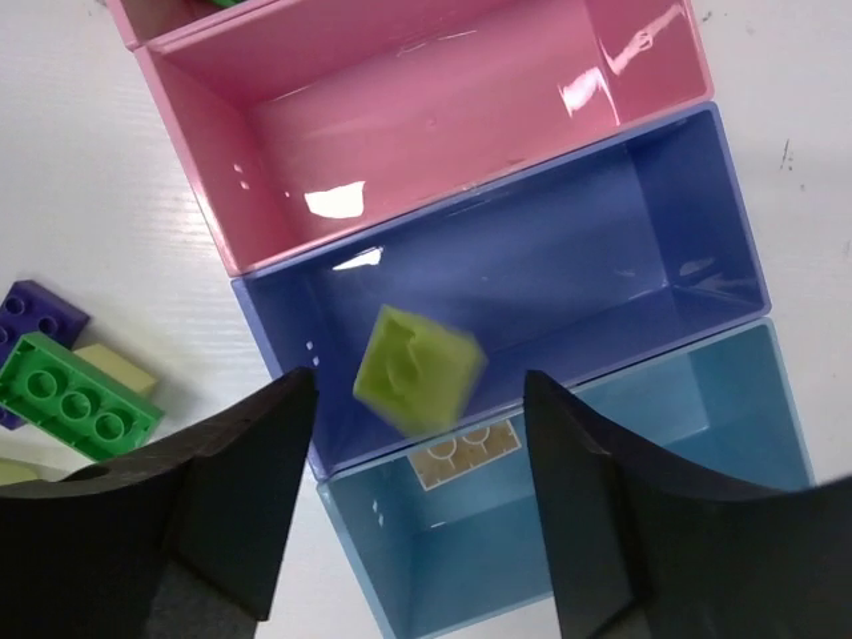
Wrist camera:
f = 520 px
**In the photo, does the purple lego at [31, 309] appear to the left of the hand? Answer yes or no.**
yes

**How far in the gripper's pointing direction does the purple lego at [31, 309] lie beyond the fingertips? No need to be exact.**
3 inches

